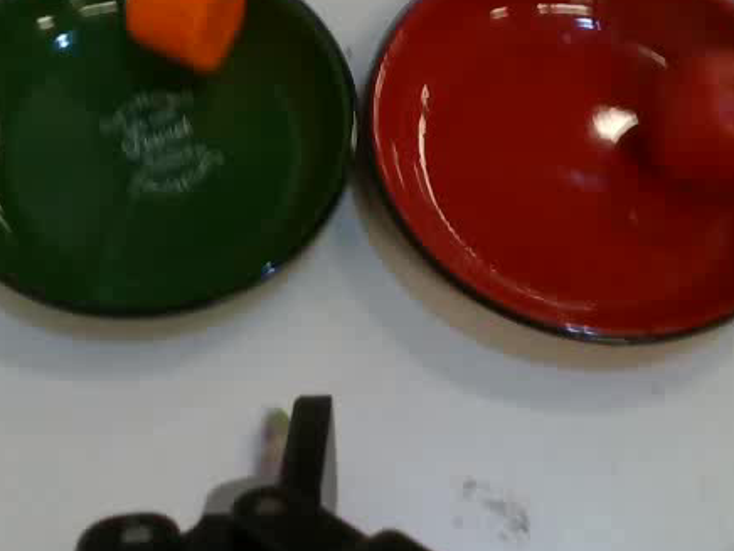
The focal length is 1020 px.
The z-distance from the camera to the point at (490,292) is 0.504 metres.
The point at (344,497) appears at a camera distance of 0.481 metres.
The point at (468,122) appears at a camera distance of 0.566 metres.
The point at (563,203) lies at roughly 0.549 metres from the camera.
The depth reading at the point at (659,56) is 0.588 metres.
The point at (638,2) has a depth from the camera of 0.587 metres.
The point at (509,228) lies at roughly 0.541 metres from the camera.
